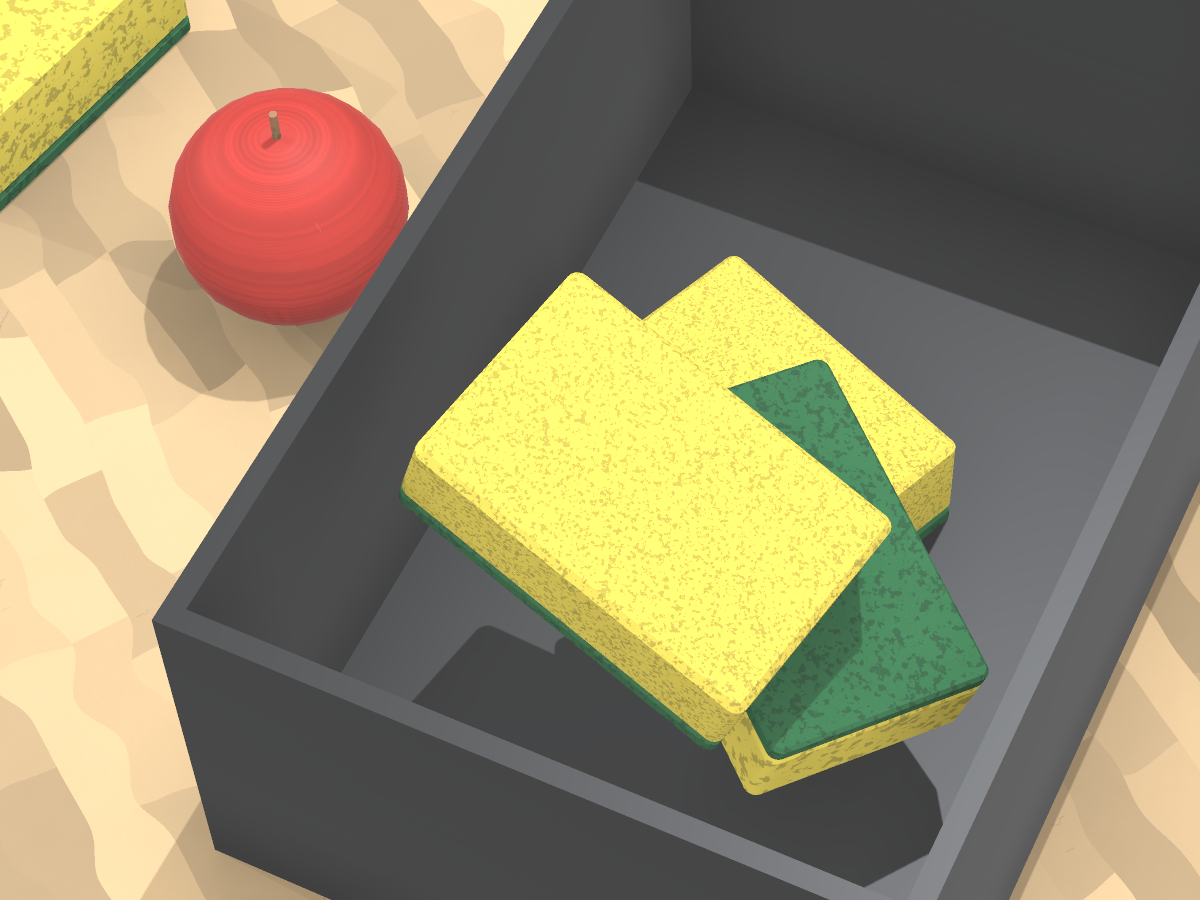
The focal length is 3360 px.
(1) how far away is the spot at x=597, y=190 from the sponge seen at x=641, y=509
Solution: approximately 19.1 cm
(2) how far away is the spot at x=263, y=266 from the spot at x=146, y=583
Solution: approximately 9.6 cm
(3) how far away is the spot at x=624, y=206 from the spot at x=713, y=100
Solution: approximately 5.0 cm
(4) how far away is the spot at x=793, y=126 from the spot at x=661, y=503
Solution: approximately 24.1 cm
